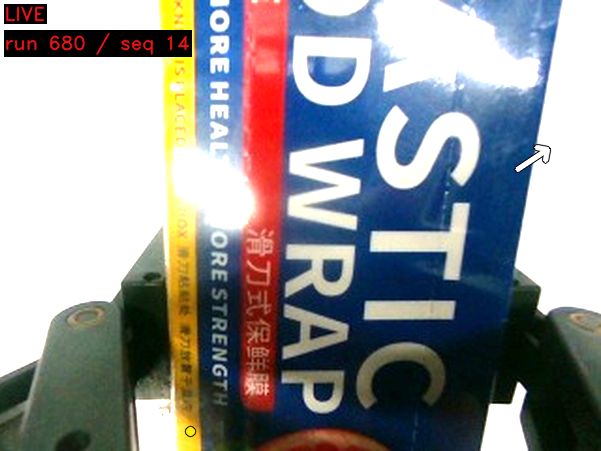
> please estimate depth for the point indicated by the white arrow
Around 11.7 cm.
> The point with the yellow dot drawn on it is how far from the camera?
Around 6.0 cm.
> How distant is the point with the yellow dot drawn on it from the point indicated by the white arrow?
Around 11.4 cm.
